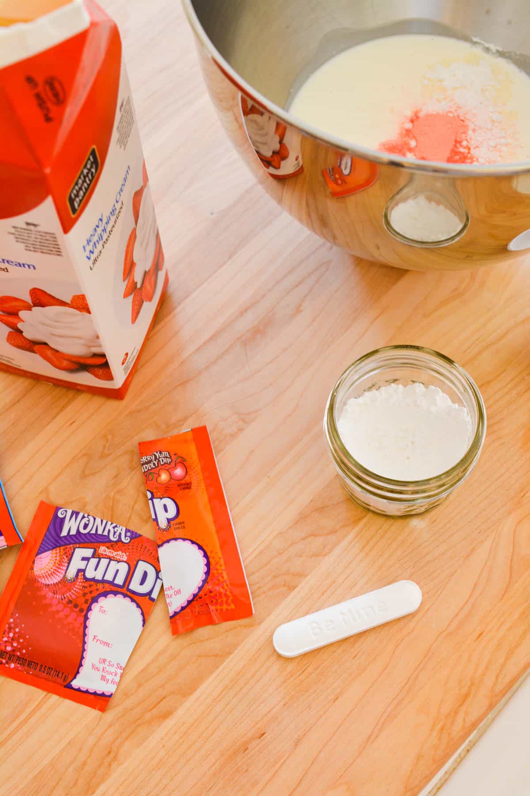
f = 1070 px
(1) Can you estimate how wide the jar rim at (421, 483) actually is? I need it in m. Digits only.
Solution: 0.067
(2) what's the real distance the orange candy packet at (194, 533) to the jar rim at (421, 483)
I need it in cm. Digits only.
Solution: 10.8
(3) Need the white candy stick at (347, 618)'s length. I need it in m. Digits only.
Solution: 0.068
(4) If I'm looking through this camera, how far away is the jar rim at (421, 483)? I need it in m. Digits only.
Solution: 0.439
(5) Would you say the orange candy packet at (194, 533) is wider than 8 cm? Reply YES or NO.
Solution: NO
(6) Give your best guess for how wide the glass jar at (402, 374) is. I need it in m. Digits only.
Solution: 0.071
